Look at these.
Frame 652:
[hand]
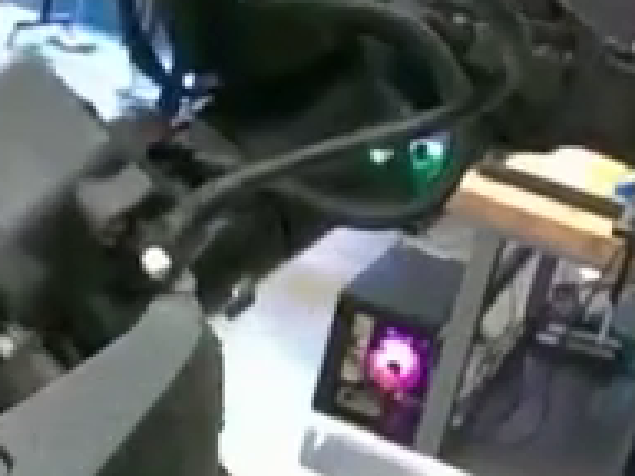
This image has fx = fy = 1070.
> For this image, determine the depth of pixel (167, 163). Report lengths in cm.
28
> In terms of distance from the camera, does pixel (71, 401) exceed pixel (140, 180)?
no
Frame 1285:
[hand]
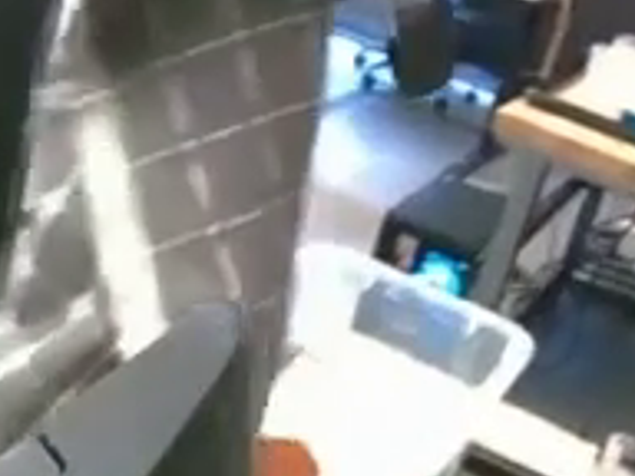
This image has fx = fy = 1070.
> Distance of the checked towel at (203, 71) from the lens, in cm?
40
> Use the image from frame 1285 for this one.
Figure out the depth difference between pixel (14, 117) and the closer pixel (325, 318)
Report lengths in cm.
102
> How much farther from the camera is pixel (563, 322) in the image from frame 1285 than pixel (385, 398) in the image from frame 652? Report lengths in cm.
48
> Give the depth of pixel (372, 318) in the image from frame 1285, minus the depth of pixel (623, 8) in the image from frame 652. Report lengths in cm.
-323
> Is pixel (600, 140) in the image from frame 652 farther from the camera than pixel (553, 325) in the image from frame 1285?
no
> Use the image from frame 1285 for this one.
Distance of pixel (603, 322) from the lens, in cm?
290
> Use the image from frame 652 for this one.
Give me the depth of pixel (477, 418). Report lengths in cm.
265
